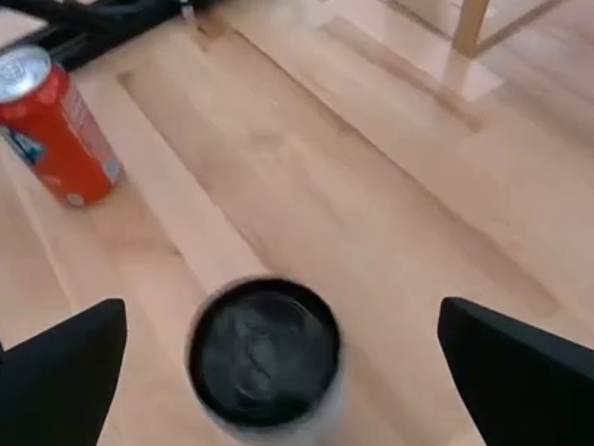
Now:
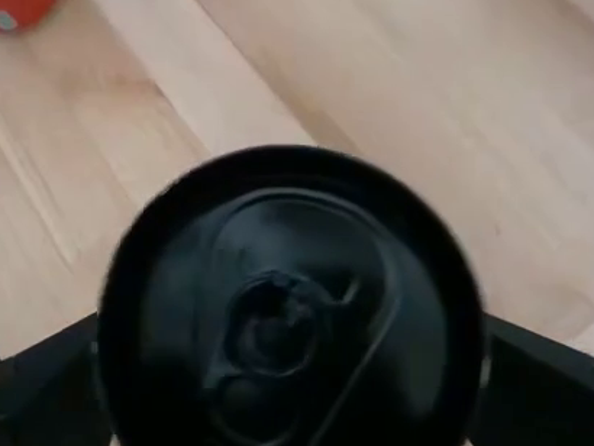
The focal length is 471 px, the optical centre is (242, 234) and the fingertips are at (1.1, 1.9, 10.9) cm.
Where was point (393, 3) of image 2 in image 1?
[336, 200]
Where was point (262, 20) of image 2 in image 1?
[252, 209]
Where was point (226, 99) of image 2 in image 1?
[223, 258]
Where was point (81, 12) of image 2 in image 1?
[129, 196]
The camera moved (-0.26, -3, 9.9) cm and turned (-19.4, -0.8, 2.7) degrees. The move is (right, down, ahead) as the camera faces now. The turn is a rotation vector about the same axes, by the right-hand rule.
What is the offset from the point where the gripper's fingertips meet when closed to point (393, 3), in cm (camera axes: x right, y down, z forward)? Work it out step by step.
Same point in image 1: (336, 200)
Lens distortion: small
Without the rotation = (336, 200) rotated by (19.4, 0.8, -2.7) degrees = (346, 23)
Shift in x = 346 − 393 = -47 px
Pixels from centre = 346 − 242 = 104 px
Depth = (focal length × move right − pixels from centre × move ahead) ÷ shift = (471 × (-0.26) − 104 × 9.9) ÷ (-47) = (-122.46 − 1029.6) ÷ (-47) = -1152.06 ÷ (-47) = 24.5 cm
Right of the camera = (x − centre x) × depth ÷ focal length = (393 − 242) × 24.5 ÷ 471 = 7.9 cm
Down from the camera = (y − centre y) × depth ÷ focal length = (3 − 234) × 24.5 ÷ 471 = -12.0 cm
Offset = (right, down, depth) − fingertips = (7.9, -12.0, 24.5) − (1.1, 1.9, 10.9) = (6.8, -13.9, 13.6) cm
Between the fingers? no
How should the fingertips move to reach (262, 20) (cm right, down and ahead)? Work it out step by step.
Same point in image 1: (252, 209)
Lens distortion: small, but there's too little parallax to triangulate reliably
Estimated depth ≈ 25.2 cm
Right of the camera = (x − centre x) × depth ÷ focal length = (262 − 242) × 25.2 ÷ 471 = 1.1 cm
Down from the camera = (y − centre y) × depth ÷ focal length = (20 − 234) × 25.2 ÷ 471 = -11.4 cm
Offset = (right, down, depth) − fingertips = (1.1, -11.4, 25.2) − (1.1, 1.9, 10.9) = (0.0, -13.3, 14.3) cm
Between the fingers? no
